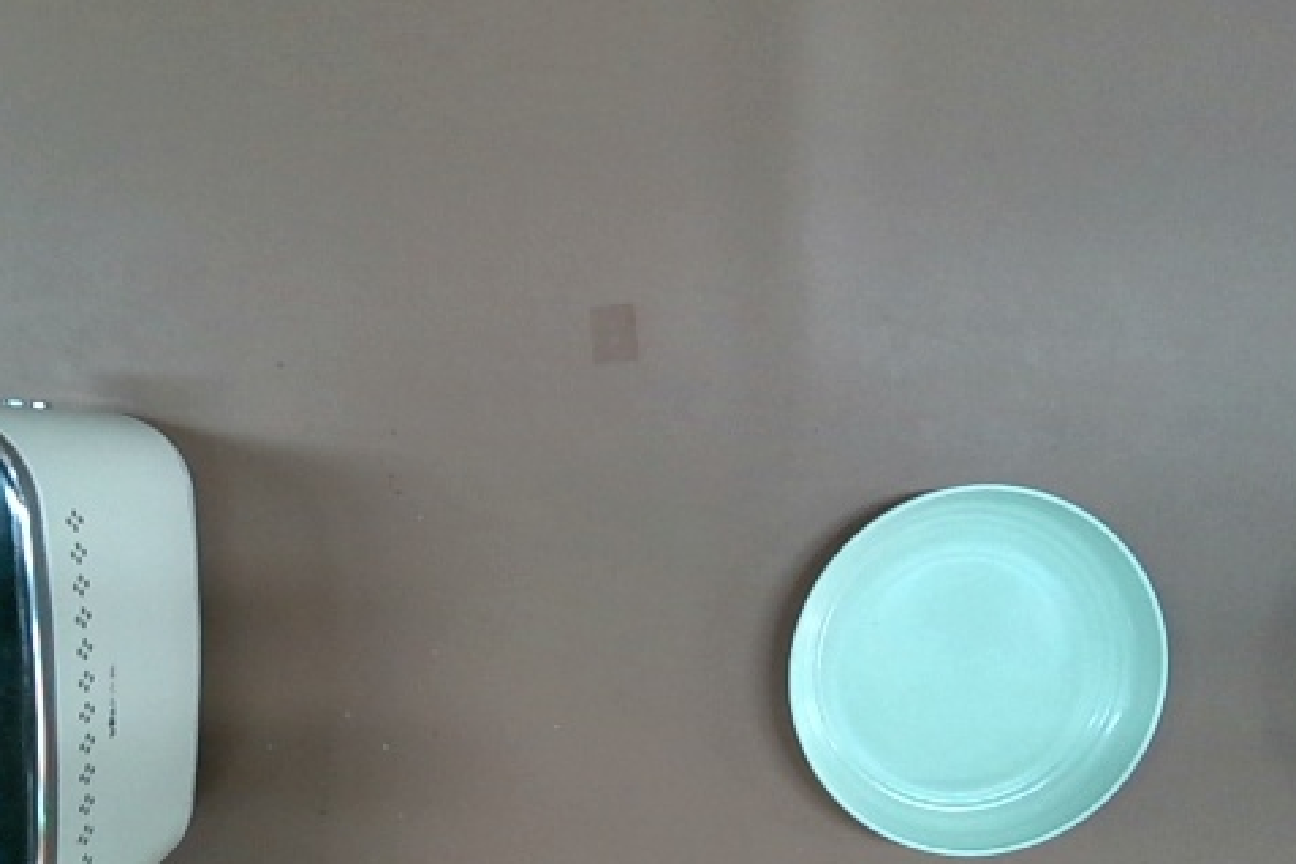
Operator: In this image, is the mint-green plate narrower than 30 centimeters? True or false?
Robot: True
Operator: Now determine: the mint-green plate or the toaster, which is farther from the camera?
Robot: The mint-green plate is deeper.
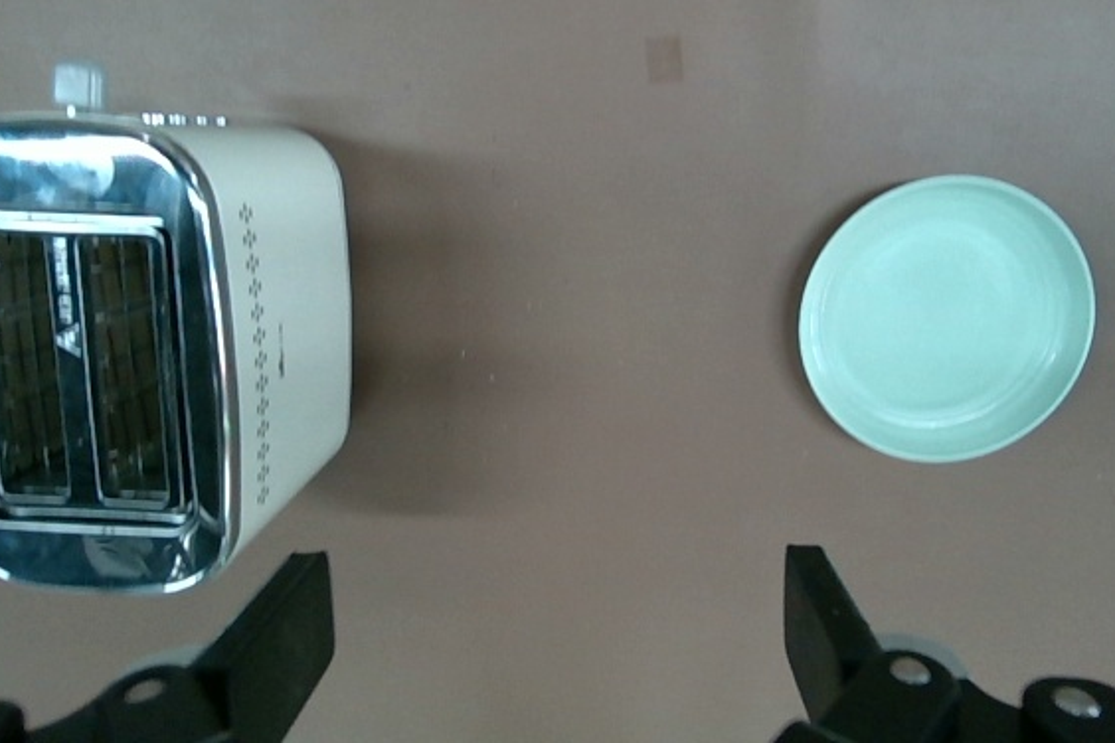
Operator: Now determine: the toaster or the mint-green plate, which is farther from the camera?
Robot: The mint-green plate is deeper.
